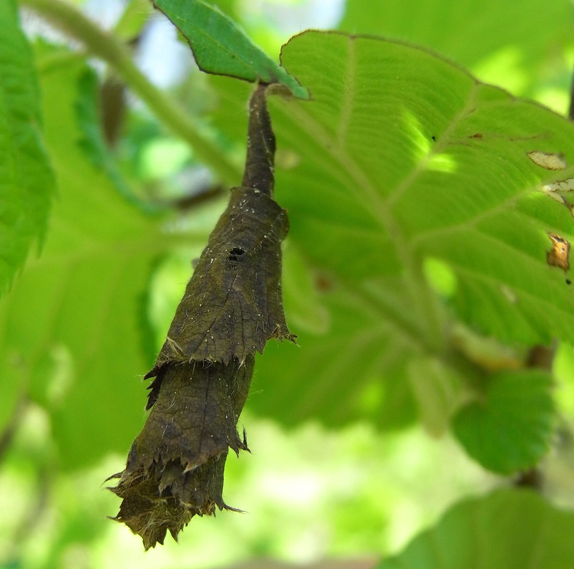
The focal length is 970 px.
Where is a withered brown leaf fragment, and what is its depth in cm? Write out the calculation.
Pixel: (210, 354)
Edge pixels: (148, 547), (262, 85)
Size in pixels = √((262 − 148)² + (547 − 85)²) = 476 px
True size ≈ 4.7 cm
Depth = focal length × true size / size in pixels = 970 × 4.7 / 476 = 9.6 cm
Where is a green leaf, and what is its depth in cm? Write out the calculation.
Pixel: (508, 422)
Edge pixels: (477, 461), (547, 373)
Size in pixels = √((547 − 477)² + (461 − 373)²) = 112 px
True size ≈ 1.7 cm
Depth = focal length × true size / size in pixels = 970 × 1.7 / 112 = 14.7 cm
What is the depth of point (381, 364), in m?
0.205
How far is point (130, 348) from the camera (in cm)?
18.9
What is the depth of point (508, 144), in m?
0.100
